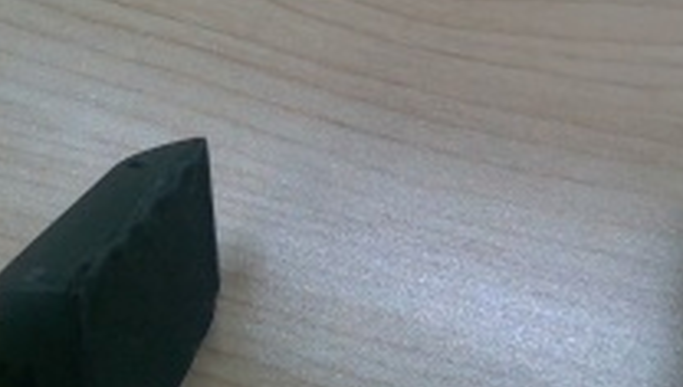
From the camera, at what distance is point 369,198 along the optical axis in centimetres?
11.1

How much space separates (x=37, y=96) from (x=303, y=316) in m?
0.061

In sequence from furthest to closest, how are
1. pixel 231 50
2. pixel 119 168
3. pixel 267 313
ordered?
pixel 231 50, pixel 267 313, pixel 119 168

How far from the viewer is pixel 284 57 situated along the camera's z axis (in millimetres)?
124

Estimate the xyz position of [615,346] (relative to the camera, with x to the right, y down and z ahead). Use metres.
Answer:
(0.038, 0.021, 0.098)

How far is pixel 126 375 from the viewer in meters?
0.071

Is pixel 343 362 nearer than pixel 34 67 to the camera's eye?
Yes

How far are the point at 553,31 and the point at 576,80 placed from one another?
0.011 meters

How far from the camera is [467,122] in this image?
0.115 meters

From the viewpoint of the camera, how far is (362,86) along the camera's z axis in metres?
0.120

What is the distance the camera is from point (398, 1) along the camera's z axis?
12.7 cm

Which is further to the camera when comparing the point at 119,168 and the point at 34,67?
the point at 34,67

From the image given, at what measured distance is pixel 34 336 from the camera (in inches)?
2.54

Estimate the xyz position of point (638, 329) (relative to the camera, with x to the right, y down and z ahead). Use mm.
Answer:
(42, 19, 98)

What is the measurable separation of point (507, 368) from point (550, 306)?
11mm

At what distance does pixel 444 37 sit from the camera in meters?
0.123

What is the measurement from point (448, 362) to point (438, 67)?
50mm

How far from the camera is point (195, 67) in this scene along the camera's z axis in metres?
0.125

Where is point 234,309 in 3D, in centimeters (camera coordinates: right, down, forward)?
(-1.5, 1.6, 10.6)

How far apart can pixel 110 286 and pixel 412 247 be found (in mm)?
50

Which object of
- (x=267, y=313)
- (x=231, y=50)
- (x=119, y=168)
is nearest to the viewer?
(x=119, y=168)

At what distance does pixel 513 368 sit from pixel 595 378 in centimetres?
1.1
